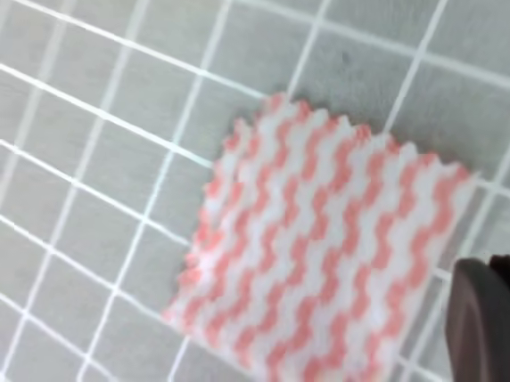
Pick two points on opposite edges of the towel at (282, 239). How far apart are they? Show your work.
Actual size ≈ 10.9 cm
Endpoints: (201, 205), (421, 298)
Apparent size = √((421 − 201)² + (298 − 205)²) = 239 px
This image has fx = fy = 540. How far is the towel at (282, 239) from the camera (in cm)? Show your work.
Depth = focal length × actual size / apparent size = 540 × 10.9 / 239 = 24.6 cm
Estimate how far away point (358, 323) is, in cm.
22.5
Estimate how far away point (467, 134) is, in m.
0.21
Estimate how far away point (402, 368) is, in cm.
21.7
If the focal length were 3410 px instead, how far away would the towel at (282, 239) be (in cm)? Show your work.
Depth = focal length × actual size / apparent size = 3410 × 10.9 / 239 = 155.5 cm
